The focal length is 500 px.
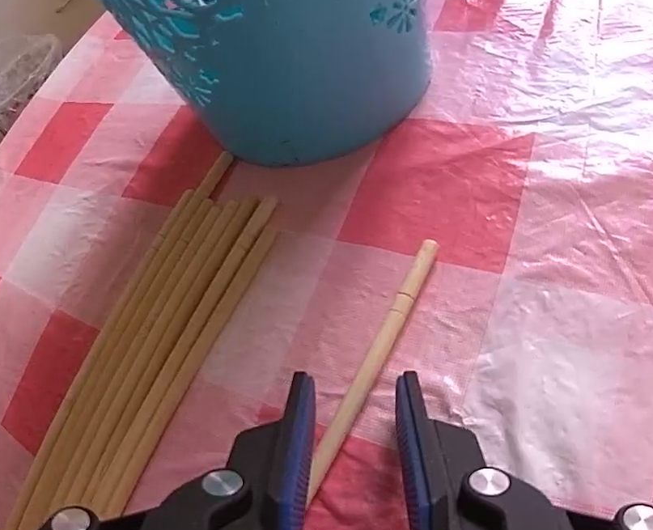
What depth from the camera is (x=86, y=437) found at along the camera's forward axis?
0.151 metres

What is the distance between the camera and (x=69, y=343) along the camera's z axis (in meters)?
0.177

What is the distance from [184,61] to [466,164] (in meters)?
0.098

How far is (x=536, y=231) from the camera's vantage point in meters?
0.140

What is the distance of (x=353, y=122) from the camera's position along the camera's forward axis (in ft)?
0.552

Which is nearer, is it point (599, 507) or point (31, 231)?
point (599, 507)

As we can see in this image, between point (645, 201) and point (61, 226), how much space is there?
24.1cm

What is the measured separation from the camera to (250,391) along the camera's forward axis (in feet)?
0.473

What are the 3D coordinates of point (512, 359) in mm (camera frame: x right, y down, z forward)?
(49, 25, 124)

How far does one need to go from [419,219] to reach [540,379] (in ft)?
0.208

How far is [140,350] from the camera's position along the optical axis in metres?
0.163

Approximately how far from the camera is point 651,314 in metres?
0.116

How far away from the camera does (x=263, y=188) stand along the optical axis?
7.24 inches

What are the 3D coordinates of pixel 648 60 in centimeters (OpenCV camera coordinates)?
(12.8, -8.3, 15.7)

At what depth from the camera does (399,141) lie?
0.174 m

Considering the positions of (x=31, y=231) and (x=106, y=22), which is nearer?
(x=31, y=231)

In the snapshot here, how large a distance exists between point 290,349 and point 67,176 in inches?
6.57

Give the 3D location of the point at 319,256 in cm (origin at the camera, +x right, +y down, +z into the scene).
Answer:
(-0.2, -0.3, 16.1)

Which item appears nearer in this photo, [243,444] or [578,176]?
[243,444]

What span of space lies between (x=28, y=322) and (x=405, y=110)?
0.180 metres

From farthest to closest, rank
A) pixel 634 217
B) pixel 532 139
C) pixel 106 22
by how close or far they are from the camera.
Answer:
pixel 106 22 → pixel 532 139 → pixel 634 217

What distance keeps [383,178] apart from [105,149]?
5.89 inches

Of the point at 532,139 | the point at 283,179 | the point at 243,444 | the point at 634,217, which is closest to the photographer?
the point at 243,444
